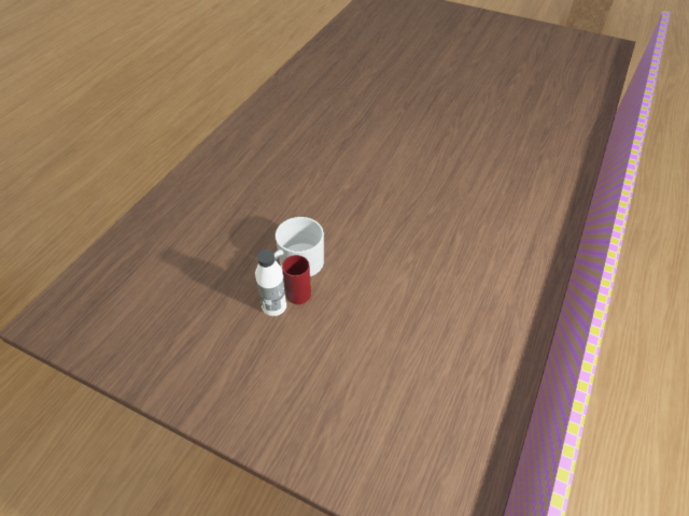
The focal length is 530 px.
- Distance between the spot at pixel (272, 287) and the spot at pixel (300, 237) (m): 0.193
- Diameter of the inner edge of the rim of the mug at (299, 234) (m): 0.090
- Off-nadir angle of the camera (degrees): 40
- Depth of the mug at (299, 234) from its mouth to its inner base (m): 0.077
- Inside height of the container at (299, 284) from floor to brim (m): 0.089
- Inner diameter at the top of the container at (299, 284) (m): 0.048
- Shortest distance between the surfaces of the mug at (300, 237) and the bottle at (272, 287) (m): 0.036
